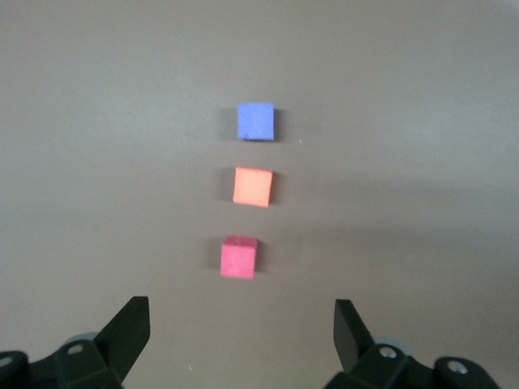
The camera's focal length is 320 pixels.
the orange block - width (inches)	2.5
